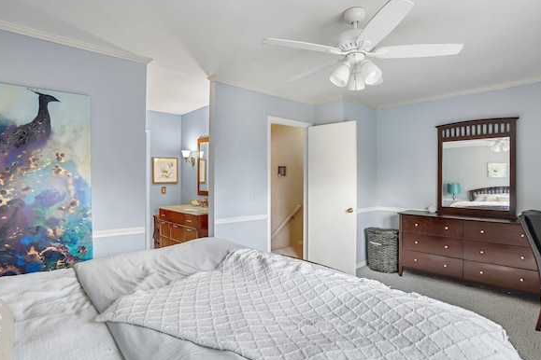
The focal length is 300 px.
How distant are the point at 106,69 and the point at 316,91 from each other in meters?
2.36

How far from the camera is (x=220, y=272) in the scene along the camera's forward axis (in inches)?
62.8

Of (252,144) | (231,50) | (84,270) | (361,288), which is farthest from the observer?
(252,144)

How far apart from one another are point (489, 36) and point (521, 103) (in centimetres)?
162

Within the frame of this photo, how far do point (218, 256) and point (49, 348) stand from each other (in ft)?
3.34

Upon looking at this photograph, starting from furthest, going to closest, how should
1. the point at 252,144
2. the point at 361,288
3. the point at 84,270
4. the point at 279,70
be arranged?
the point at 252,144 > the point at 279,70 > the point at 84,270 > the point at 361,288

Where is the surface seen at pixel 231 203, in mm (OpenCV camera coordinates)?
(-442, 269, 3421)

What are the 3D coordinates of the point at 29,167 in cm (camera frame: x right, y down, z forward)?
(-177, -9, 225)

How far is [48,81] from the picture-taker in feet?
7.69

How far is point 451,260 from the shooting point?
11.4ft

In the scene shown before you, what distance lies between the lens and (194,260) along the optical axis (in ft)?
6.31

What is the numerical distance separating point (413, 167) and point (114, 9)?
3886 millimetres

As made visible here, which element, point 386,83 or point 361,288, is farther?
point 386,83

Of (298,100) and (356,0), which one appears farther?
(298,100)

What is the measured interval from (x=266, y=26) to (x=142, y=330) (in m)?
2.01

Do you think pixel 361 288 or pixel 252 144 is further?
pixel 252 144

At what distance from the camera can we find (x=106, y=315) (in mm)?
1153

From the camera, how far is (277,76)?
3236 mm

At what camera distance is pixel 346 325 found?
3.45ft

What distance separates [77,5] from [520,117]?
4356mm

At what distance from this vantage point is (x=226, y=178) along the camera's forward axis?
3382mm

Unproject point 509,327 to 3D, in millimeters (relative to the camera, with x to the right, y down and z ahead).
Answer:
(2051, 1268, 2534)

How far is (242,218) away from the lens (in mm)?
3515
